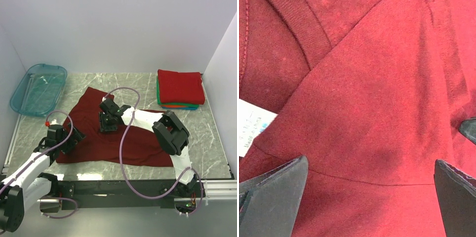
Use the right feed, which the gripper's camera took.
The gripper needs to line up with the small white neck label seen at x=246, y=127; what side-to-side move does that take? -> left: 2.8 inches
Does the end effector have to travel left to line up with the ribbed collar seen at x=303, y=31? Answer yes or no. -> yes
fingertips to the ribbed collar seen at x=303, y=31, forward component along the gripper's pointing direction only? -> approximately 2.1 inches
